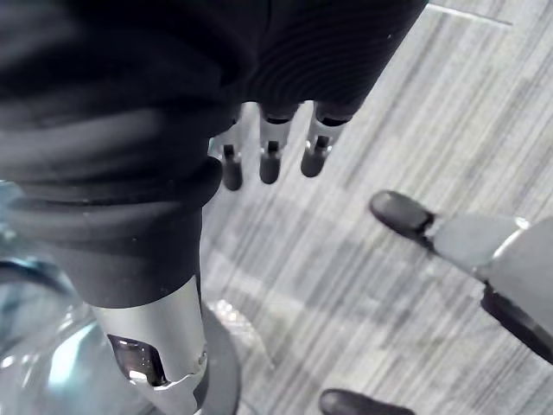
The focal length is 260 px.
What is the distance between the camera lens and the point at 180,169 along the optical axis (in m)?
0.056

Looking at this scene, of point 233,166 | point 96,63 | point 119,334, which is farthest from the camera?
point 233,166

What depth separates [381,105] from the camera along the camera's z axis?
1.846 feet

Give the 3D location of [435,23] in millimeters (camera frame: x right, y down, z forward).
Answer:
(340, -399, 532)

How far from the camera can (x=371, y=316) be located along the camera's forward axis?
0.550 m

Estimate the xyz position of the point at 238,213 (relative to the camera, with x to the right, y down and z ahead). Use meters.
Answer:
(-0.080, -0.011, 0.686)

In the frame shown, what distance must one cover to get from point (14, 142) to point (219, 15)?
0.132ft

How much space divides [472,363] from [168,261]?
0.637 metres

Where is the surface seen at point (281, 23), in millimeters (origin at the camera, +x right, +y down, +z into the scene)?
(2, -39, 53)

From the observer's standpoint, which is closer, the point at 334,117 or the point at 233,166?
the point at 334,117

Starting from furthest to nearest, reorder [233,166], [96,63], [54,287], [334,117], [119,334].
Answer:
[54,287], [233,166], [334,117], [119,334], [96,63]

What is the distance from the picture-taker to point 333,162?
1.954 feet

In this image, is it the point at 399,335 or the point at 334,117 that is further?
the point at 399,335

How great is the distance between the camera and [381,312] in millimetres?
543

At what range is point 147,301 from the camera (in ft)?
0.223

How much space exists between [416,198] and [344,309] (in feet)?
0.911

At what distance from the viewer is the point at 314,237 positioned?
60.2 centimetres

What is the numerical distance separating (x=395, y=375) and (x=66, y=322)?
599 mm

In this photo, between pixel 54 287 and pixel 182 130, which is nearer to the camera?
pixel 182 130

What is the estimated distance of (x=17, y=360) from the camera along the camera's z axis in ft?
1.017

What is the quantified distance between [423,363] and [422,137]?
0.450 m

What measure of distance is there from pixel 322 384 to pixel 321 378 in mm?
13

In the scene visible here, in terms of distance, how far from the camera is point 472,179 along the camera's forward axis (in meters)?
0.495
